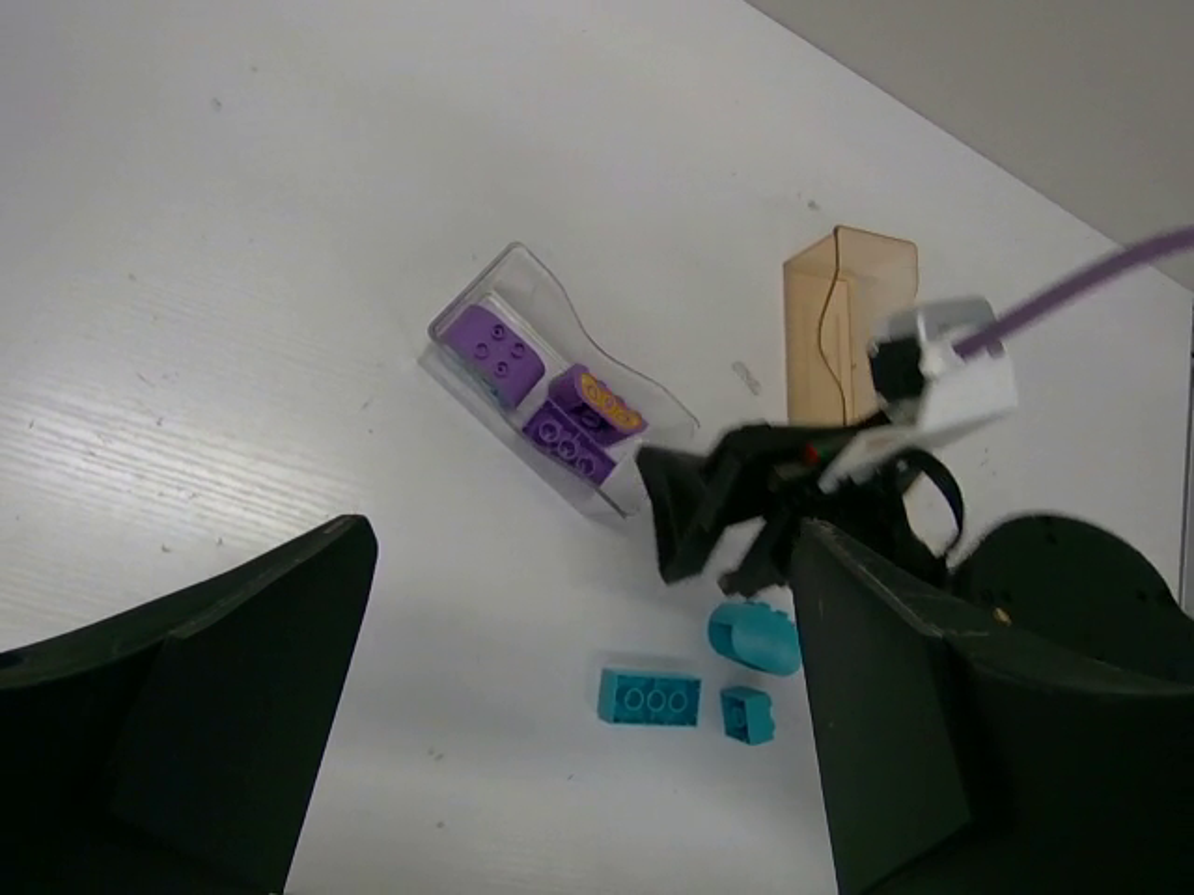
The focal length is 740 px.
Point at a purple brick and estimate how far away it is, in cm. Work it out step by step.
Position in the image: (491, 349)
Edges: (461, 316), (529, 390)
Size in the image = √((529 - 461)² + (390 - 316)²) = 100 px
Physical size ≈ 5.9 cm
Distance = focal length × physical size / size in the image = 740 × 5.9 / 100 = 43.7 cm
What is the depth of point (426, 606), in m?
0.440
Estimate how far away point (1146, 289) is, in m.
0.777
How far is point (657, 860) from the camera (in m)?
0.480
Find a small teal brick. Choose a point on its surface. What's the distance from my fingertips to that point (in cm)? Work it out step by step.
Where the fingertips would meet: at (567, 536), depth ≈ 14.9 cm
Small teal brick: at (637, 698), depth ≈ 46.7 cm
Forward = object depth - fingertip depth = 46.7 - 14.9 = 31.8 cm
Right of the fingertips ≈ 3.2 cm
Down from the fingertips ≈ 13.9 cm
Straight-line distance = √(forward² + right² + down²) = √(31.8² + 3.2² + 13.9²) = 34.9 cm
